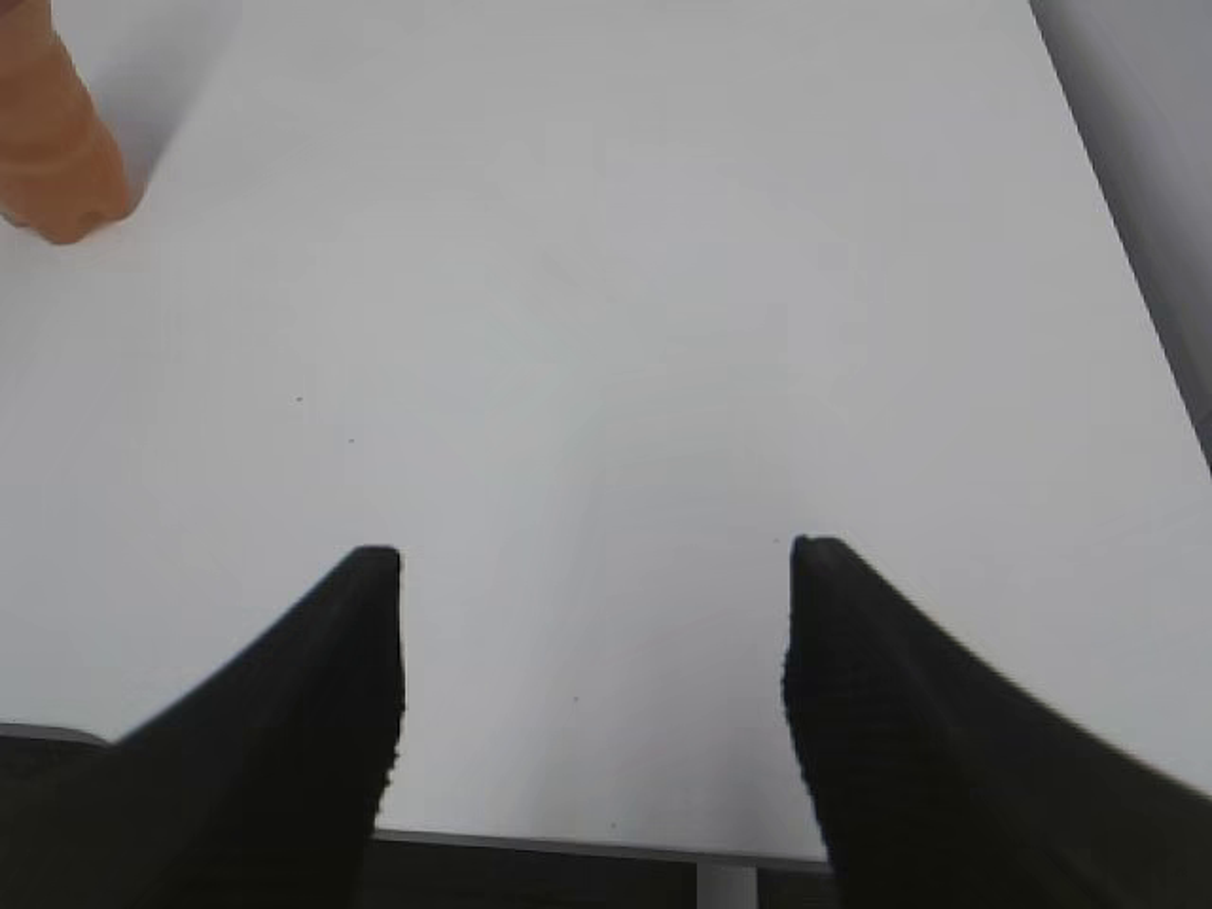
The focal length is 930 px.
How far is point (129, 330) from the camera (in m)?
0.417
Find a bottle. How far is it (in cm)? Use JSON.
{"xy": [65, 184], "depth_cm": 42.7}
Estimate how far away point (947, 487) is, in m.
0.389
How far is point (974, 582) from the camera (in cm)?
36.3
